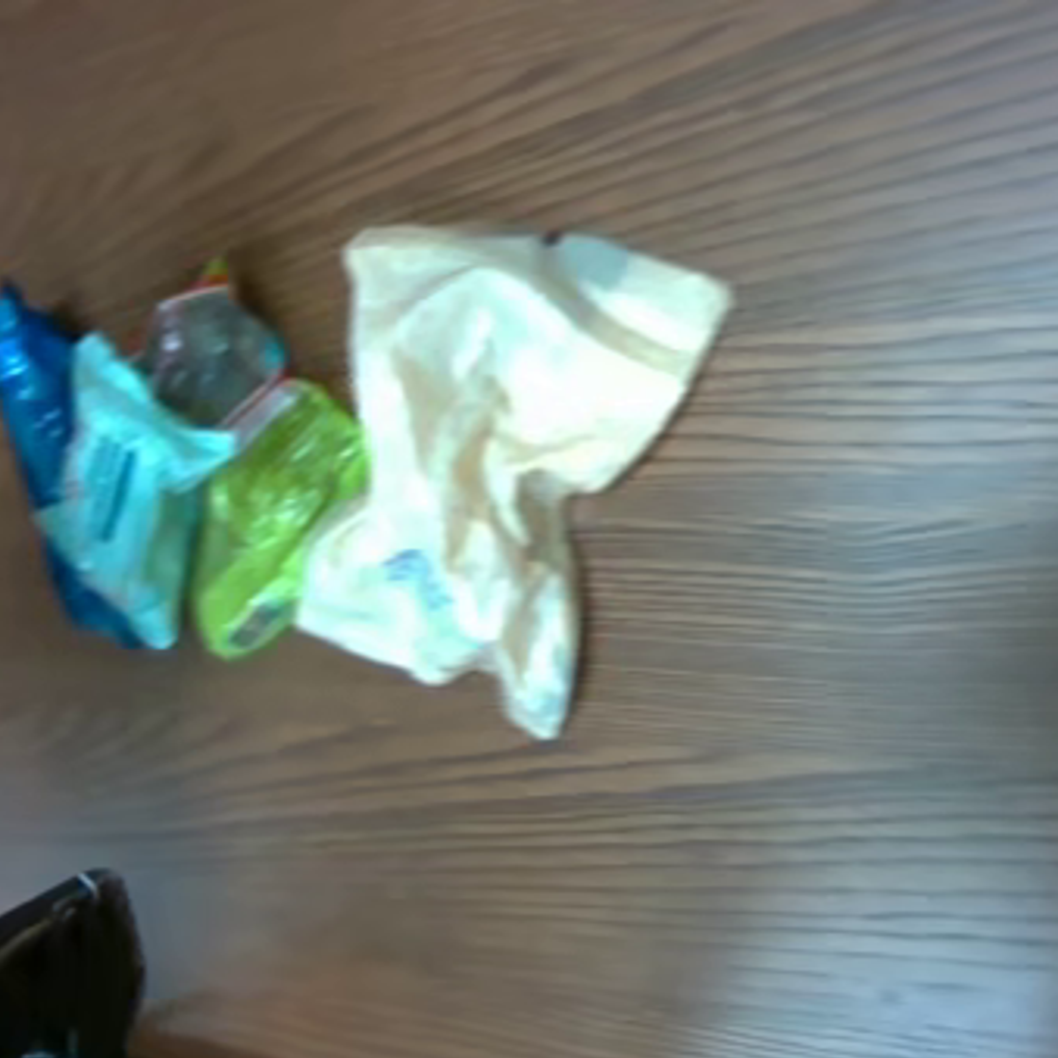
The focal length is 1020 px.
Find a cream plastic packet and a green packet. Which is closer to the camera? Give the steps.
Cream plastic packet: pixel (525, 338), depth: about 39.4 cm
Green packet: pixel (298, 469), depth: about 45.4 cm
Compare the depths: 39.4 < 45.4
Closer: cream plastic packet
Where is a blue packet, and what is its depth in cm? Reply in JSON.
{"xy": [26, 347], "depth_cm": 49.8}
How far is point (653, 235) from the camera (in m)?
0.404
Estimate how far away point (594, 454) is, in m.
0.400
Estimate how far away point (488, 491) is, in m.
0.402
